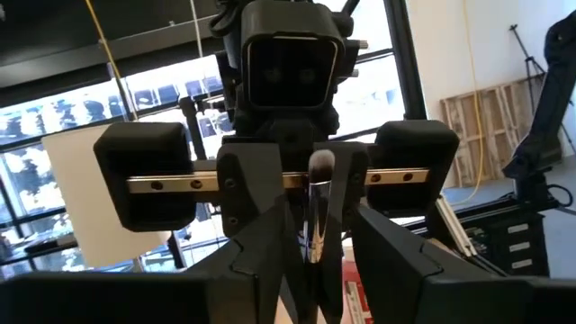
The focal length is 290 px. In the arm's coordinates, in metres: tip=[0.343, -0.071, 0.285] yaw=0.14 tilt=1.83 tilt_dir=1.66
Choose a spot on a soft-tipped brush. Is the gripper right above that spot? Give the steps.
Soft-tipped brush: at (317, 202)
Spot straight below the gripper: (319, 222)
Offset right in the picture ≈ 0.001 m
Offset up in the picture ≈ -0.001 m
Picture right, in the arm's axes = (cos(yaw), sin(yaw)) = (cos(0.14), sin(0.14)) = (0.990, 0.140)
Picture up, in the arm's axes = (-sin(yaw), cos(yaw)) = (-0.140, 0.990)
Move = offset right * picture right + offset up * picture up = 0.001 * (0.990, 0.140) + (-0.001) * (-0.140, 0.990) = (0.001, -0.001) m
Goal = tip + move = (0.343, -0.071) + (0.001, -0.001) = (0.344, -0.072) m
Distance to move = sqrt(0.001^2 + (-0.001)^2) = 0.001 m
Lined up (within 0.02 m)? 0.001 < 0.02, so yes
